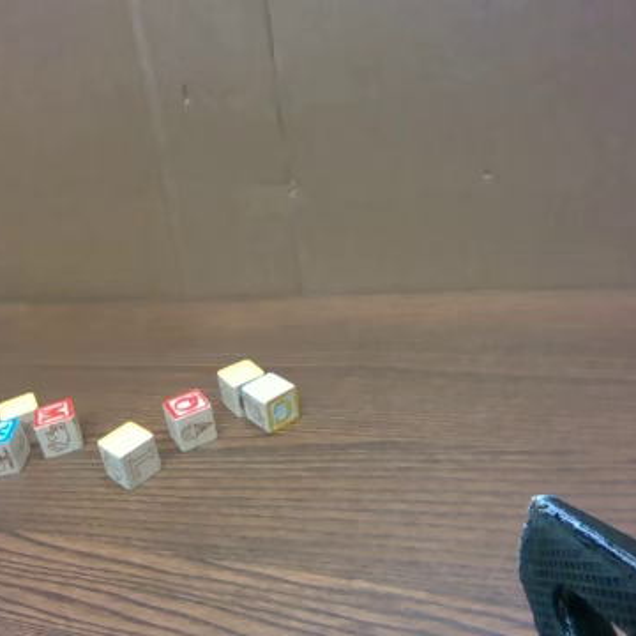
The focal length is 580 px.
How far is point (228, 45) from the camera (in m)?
0.566
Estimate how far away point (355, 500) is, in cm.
35.2
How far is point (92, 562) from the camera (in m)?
0.341
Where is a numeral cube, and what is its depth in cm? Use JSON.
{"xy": [0, 447], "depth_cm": 42.4}
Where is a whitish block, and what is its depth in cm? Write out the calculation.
Pixel: (242, 371)
Opposite edges: (226, 402), (246, 361)
Apparent size = √((246 - 226)² + (402 - 361)²) = 46 px
True size ≈ 3.7 cm
Distance = focal length × true size / apparent size = 580 × 3.7 / 46 = 46.7 cm
